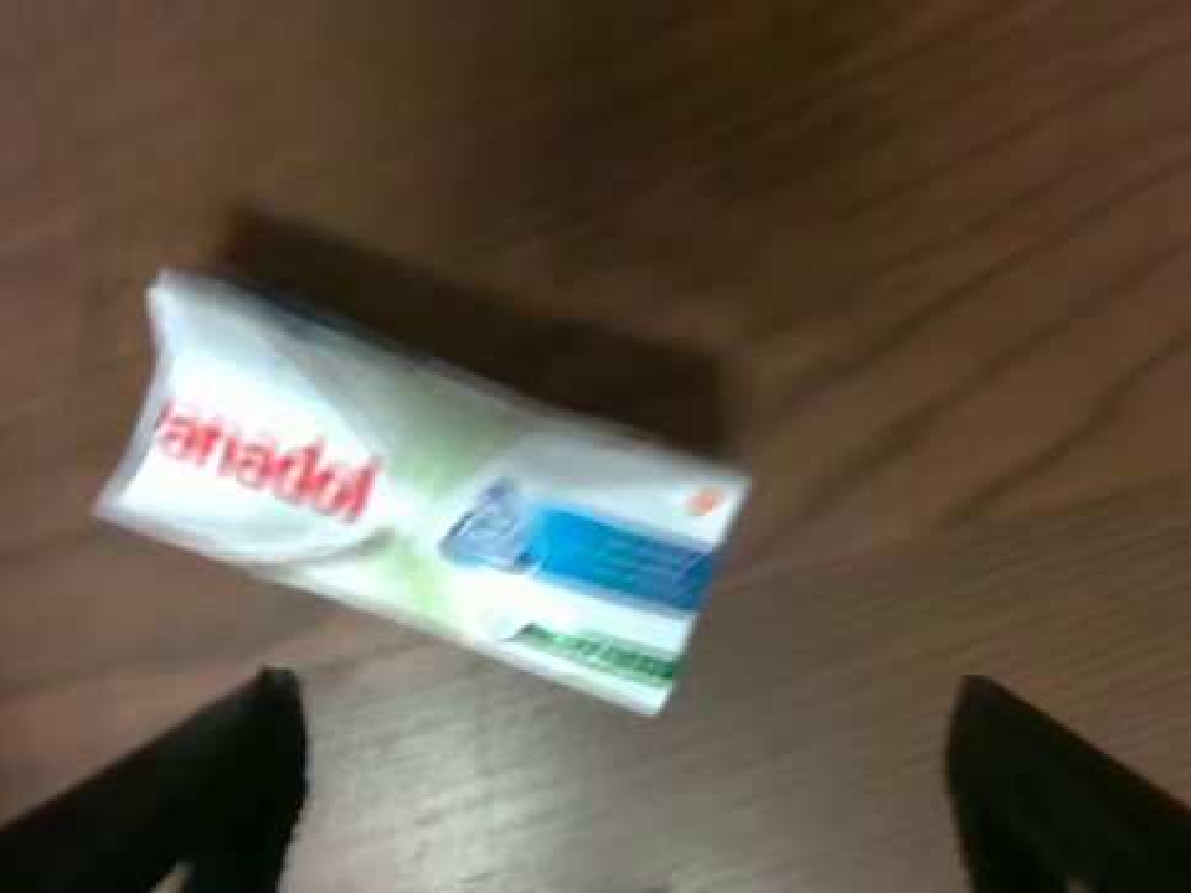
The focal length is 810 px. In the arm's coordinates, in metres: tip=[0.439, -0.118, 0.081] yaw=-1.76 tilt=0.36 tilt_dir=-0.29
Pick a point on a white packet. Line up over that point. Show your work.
White packet: pixel (331, 462)
Spot straight below the gripper: (615, 604)
Gap right in the picture ≈ -0.053 m
Gap up in the picture ≈ 0.028 m
Picture right, in the arm's axes = (cos(yaw), sin(yaw)) = (cos(-1.76), sin(-1.76)) = (-0.188, -0.982)
Picture up, in the arm's axes = (-sin(yaw), cos(yaw)) = (0.982, -0.188)
Move = gap right × picture right + gap up × picture up = -0.053 × (-0.188, -0.982) + 0.028 × (0.982, -0.188) = (0.037, 0.047) m
Target = tip + move = (0.439, -0.118) + (0.037, 0.047) = (0.476, -0.071) m
Distance to move = √(0.037² + 0.047²) = 0.060 m
Lined up before moving (within 0.02 m)? 0.060 ≥ 0.02, so no
